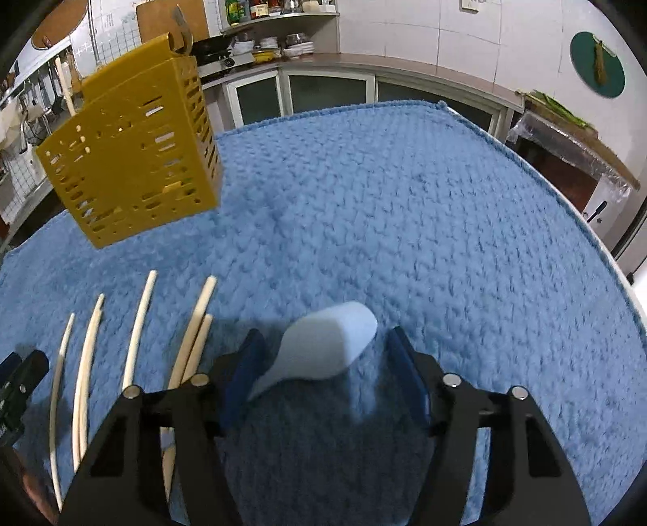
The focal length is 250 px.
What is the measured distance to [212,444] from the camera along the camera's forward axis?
0.048 meters

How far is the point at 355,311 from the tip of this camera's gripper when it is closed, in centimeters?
2.0

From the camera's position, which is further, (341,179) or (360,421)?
(341,179)

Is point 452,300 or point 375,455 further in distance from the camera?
point 452,300

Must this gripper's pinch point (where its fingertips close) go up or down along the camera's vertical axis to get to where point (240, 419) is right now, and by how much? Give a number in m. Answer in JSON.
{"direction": "down", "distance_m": 0.036}

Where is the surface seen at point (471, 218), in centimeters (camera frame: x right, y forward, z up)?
(11.9, 17.4, 3.8)

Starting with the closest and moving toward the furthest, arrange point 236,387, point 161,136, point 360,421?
1. point 236,387
2. point 360,421
3. point 161,136

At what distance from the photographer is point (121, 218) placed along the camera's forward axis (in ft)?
0.541

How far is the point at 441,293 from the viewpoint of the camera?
13.6 cm

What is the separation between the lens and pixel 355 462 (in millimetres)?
84

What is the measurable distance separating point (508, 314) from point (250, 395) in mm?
155

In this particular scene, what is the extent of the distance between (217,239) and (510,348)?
20.7 centimetres

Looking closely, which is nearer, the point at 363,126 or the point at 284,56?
the point at 363,126

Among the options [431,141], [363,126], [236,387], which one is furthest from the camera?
[363,126]

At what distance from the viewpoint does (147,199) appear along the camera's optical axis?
163mm

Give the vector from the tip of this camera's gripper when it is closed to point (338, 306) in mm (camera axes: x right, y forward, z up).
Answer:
(7, 4, 14)

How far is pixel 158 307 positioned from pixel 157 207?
9.1 cm

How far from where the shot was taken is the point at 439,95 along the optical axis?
65.1 cm

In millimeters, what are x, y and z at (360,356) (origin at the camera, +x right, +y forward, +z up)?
(18, 117, -45)

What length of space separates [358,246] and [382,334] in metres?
0.061

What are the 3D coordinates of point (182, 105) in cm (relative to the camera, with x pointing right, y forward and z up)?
(-9.5, 12.2, 10.8)

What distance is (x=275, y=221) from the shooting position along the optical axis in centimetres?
17.7

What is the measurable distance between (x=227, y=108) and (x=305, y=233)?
1129 millimetres

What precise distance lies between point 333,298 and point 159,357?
110mm

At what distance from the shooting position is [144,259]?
0.531ft

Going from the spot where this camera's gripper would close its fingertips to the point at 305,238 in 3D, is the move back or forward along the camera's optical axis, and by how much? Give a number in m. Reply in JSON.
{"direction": "forward", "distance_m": 0.036}

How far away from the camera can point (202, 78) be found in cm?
78.1
